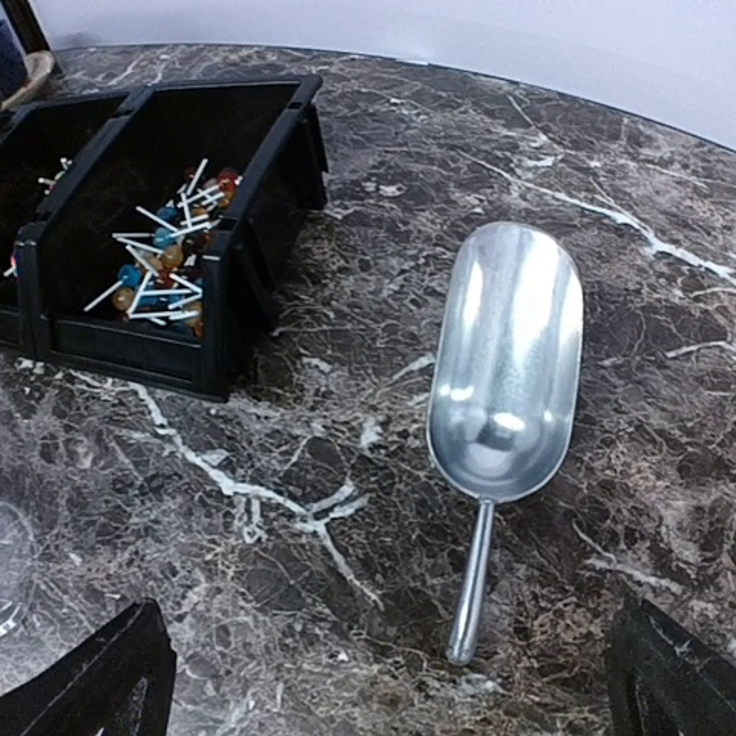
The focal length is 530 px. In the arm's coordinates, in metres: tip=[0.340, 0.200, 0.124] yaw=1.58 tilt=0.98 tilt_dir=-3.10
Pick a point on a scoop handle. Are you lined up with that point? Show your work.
Scoop handle: pixel (460, 650)
Going straight down, the gripper lands at: (402, 644)
Gap right in the image ≈ 0.023 m
Gap up in the image ≈ -0.003 m
Image right, in the arm's axes = (cos(yaw), sin(yaw)) = (cos(1.58), sin(1.58)) = (-0.009, 1.000)
Image up, in the arm's axes = (-sin(yaw), cos(yaw)) = (-1.000, -0.009)
Move = gap right × image right + gap up × image up = 0.023 × (-0.009, 1.000) + (-0.003) × (-1.000, -0.009) = (0.003, 0.023) m
Goal = tip + move = (0.340, 0.200) + (0.003, 0.023) = (0.343, 0.223) m
Length of the move = √(0.003² + 0.023²) = 0.023 m
Lined up (within 0.02 m)? 0.023 ≥ 0.02, so no
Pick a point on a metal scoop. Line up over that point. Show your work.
Metal scoop: pixel (505, 384)
Going straight down, the gripper lands at: (402, 644)
Gap right in the image ≈ 0.043 m
Gap up in the image ≈ 0.095 m
Image right, in the arm's axes = (cos(yaw), sin(yaw)) = (cos(1.58), sin(1.58)) = (-0.009, 1.000)
Image up, in the arm's axes = (-sin(yaw), cos(yaw)) = (-1.000, -0.009)
Move = gap right × image right + gap up × image up = 0.043 × (-0.009, 1.000) + 0.095 × (-1.000, -0.009) = (-0.095, 0.042) m
Goal = tip + move = (0.340, 0.200) + (-0.095, 0.042) = (0.245, 0.242) m
Length of the move = √((-0.095)² + 0.042²) = 0.104 m
Lined up before moving (within 0.02 m)? 0.104 ≥ 0.02, so no
